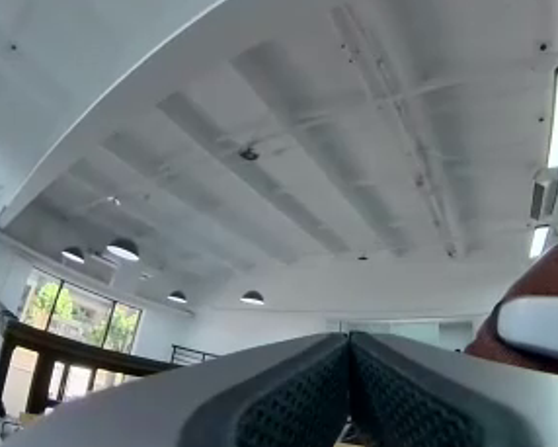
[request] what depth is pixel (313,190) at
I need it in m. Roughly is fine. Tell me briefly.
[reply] 5.2 m or so.
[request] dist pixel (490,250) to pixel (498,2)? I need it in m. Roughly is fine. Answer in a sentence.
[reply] It's about 5.5 m.
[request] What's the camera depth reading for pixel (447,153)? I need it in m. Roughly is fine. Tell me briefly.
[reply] 3.2 m from the camera.
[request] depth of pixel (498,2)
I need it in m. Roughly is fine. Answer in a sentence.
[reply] It's roughly 1.5 m from the lens.
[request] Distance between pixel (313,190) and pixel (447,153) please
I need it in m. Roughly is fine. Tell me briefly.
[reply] 2.5 m or so.
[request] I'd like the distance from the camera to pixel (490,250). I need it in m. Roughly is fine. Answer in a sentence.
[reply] The depth is 5.5 m.
